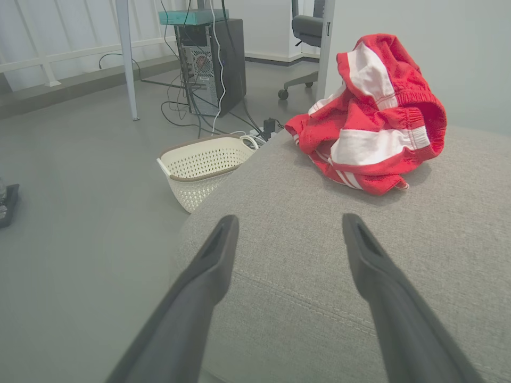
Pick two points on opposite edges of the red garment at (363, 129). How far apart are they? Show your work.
True size ≈ 17.0 cm
Opposite edges: (324, 173), (419, 70)
Apparent size = √((419 - 324)² + (173 - 70)²) = 140 px
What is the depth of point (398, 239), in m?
0.248
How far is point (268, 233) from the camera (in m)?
0.265
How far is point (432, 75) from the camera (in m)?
0.705
